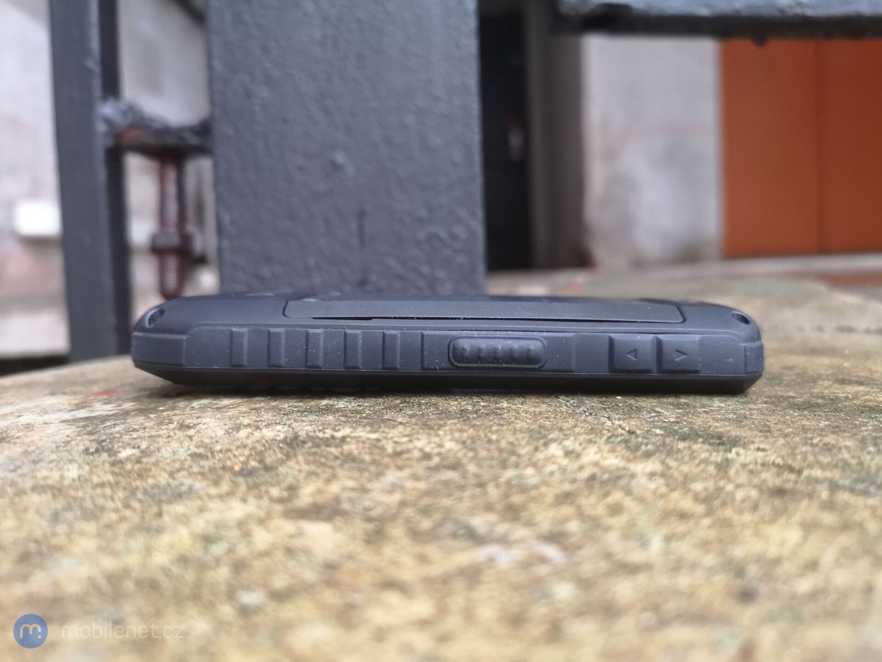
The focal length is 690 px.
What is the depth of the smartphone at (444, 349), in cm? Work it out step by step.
Edge pixels: (130, 337), (762, 345)
Physical size across the line of sight ≈ 16.0 cm
Apparent size = √((762 - 130)² + (345 - 337)²) = 632 px
Depth = focal length × physical size / apparent size = 690 × 16.0 / 632 = 17.5 cm
